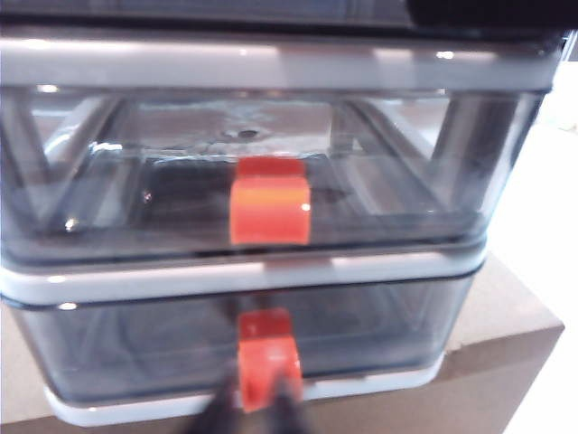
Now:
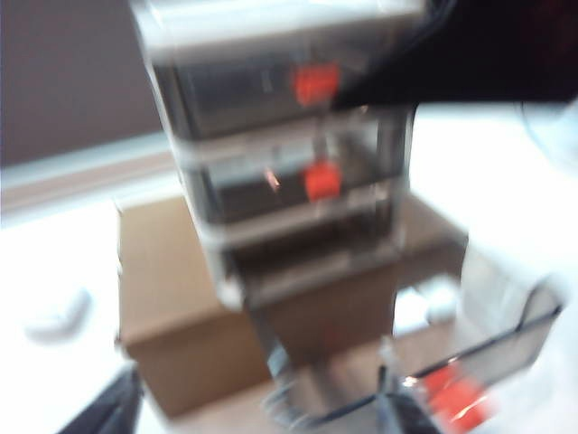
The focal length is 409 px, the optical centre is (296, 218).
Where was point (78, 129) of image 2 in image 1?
hidden
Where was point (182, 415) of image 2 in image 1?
out of view
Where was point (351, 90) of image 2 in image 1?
moved
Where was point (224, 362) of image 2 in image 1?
out of view
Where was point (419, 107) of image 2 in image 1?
moved
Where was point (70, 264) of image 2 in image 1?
out of view
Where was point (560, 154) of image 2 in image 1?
out of view
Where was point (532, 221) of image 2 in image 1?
out of view
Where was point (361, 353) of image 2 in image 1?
out of view
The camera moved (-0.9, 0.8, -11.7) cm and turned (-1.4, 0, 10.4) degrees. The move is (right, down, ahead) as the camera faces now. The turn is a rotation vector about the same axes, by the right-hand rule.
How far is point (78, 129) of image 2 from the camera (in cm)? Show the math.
In image 1: hidden, so can't triangulate
Depth by eye ≈ 61.0 cm
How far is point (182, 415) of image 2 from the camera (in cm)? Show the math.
In image 1: out of view, so can't triangulate
Depth by eye ≈ 27.7 cm
